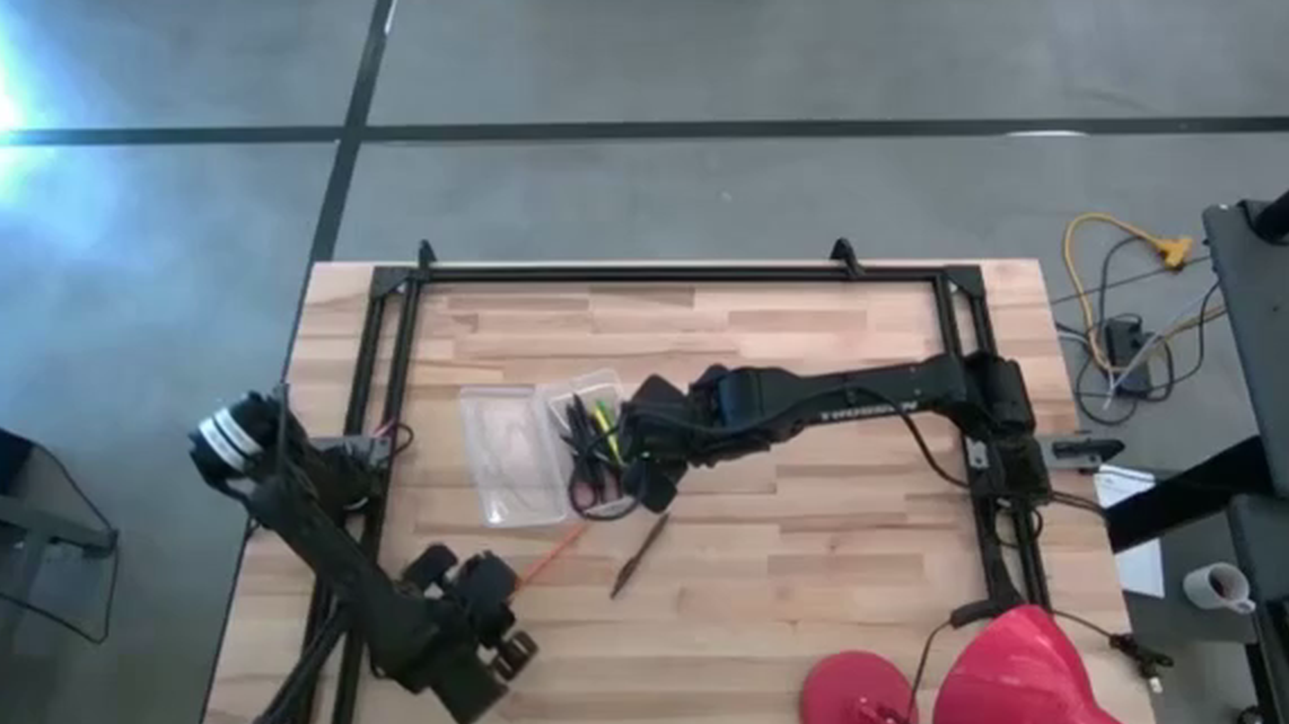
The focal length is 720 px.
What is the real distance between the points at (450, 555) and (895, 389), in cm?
56.5
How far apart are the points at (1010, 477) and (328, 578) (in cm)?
76.8
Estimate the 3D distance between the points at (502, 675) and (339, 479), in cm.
30.9
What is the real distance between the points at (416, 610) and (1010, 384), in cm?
60.7
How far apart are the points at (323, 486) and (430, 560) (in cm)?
15.7
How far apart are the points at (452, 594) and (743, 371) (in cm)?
42.9
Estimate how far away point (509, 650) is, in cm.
83.9
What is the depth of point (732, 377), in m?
0.683
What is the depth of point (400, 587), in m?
0.690
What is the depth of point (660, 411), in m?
0.700
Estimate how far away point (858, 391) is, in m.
0.664
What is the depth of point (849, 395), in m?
0.664
